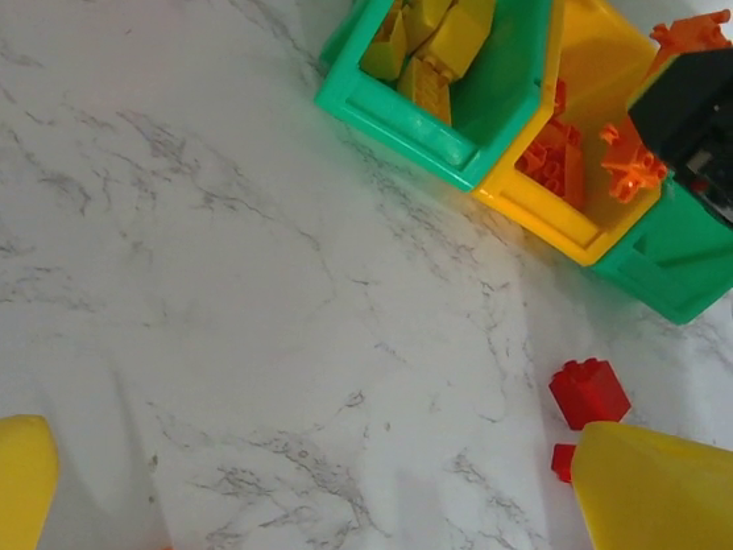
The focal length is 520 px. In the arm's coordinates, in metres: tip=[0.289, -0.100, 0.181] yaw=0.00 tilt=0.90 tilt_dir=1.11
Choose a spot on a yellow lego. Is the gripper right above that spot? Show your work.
Yellow lego: pixel (450, 50)
Going straight down, the gripper lands at: (135, 430)
Gap right in the picture ≈ 0.175 m
Gap up in the picture ≈ 0.251 m
Picture right, in the arm's axes = (cos(yaw), sin(yaw)) = (cos(0.00), sin(0.00)) = (1.000, 0.000)
Picture up, in the arm's axes = (-sin(yaw), cos(yaw)) = (0.000, 1.000)
Move = gap right × picture right + gap up × picture up = 0.175 × (1.000, 0.000) + 0.251 × (0.000, 1.000) = (0.175, 0.251) m
Goal = tip + move = (0.289, -0.100) + (0.175, 0.251) = (0.464, 0.151) m
Length of the move = √(0.175² + 0.251²) = 0.306 m
Lined up (within 0.02 m)? 0.306 ≥ 0.02, so no
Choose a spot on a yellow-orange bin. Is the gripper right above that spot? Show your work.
Yellow-orange bin: pixel (603, 56)
Going straight down, the gripper lands at: (135, 430)
Gap right in the picture ≈ 0.320 m
Gap up in the picture ≈ 0.290 m
Picture right, in the arm's axes = (cos(yaw), sin(yaw)) = (cos(0.00), sin(0.00)) = (1.000, 0.000)
Picture up, in the arm's axes = (-sin(yaw), cos(yaw)) = (0.000, 1.000)
Move = gap right × picture right + gap up × picture up = 0.320 × (1.000, 0.000) + 0.290 × (0.000, 1.000) = (0.320, 0.290) m
Goal = tip + move = (0.289, -0.100) + (0.320, 0.290) = (0.609, 0.190) m
Length of the move = √(0.320² + 0.290²) = 0.432 m
Lined up (within 0.02 m)? 0.432 ≥ 0.02, so no
